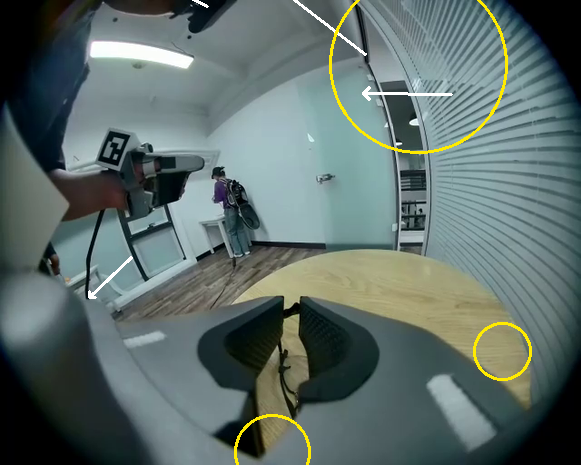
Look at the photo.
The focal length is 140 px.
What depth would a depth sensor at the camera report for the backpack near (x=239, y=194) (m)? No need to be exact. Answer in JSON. {"result_m": 2.1}
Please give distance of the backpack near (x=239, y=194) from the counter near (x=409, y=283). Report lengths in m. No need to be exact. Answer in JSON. {"result_m": 2.3}
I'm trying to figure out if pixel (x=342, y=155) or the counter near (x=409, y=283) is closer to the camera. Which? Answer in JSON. {"result": "counter near (x=409, y=283)"}
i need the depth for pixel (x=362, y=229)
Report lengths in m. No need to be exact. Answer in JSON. {"result_m": 1.6}
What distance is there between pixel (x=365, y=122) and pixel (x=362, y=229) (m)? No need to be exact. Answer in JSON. {"result_m": 1.2}
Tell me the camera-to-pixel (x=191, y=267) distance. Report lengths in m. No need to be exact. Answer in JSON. {"result_m": 2.3}
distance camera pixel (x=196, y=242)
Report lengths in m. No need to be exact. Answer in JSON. {"result_m": 2.5}
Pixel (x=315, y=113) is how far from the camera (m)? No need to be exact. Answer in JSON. {"result_m": 1.3}
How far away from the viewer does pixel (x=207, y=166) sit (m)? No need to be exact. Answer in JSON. {"result_m": 2.6}
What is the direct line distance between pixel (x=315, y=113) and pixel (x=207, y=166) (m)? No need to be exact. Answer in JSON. {"result_m": 2.5}
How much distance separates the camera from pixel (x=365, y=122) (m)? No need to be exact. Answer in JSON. {"result_m": 1.1}
